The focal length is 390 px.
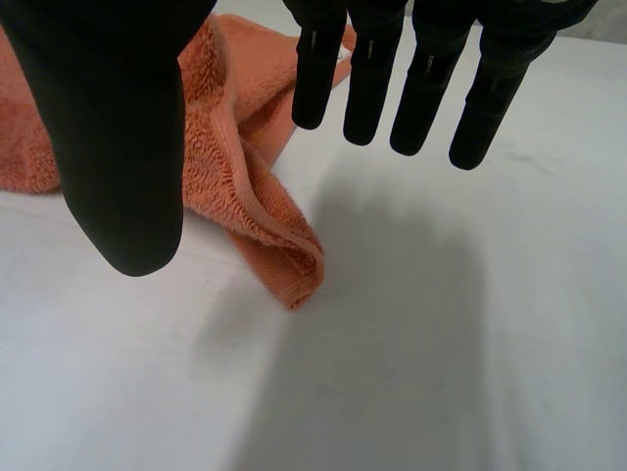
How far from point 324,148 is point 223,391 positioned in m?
0.17

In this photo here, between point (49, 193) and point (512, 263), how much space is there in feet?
0.84

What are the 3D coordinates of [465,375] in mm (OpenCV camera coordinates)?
(63, 57, 154)

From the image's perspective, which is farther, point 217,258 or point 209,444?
point 217,258

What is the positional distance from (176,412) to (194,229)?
9.2 cm

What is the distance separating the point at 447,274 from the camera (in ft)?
0.62

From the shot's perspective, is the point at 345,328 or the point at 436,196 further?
the point at 436,196

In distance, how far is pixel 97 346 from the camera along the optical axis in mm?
154

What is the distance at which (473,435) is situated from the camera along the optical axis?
0.14m

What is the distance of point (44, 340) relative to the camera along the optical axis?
6.12 inches

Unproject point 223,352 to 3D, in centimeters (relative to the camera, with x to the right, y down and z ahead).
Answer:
(-3.5, 4.8, 15.5)

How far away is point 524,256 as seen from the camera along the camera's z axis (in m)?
0.20

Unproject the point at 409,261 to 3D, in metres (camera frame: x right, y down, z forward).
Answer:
(0.050, 0.015, 0.194)

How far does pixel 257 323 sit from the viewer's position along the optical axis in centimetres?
16.5

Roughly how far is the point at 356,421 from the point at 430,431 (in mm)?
27

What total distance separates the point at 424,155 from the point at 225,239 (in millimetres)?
151

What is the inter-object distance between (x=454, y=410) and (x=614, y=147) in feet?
0.87

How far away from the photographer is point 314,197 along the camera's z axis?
226 millimetres

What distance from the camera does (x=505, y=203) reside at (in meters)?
0.23

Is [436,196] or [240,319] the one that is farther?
[436,196]

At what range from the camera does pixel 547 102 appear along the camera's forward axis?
343 mm
